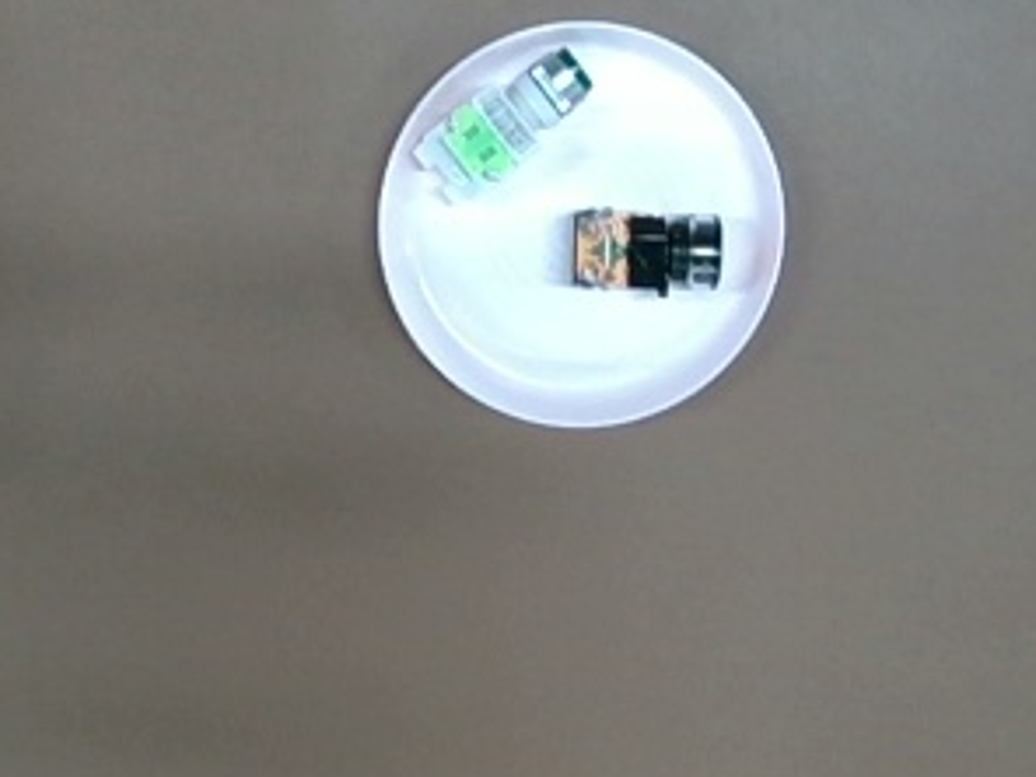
The plate located at (523, 351) lies at roughly 64 cm from the camera.
Side to side, the width of the plate located at (523, 351) is about 19 cm.
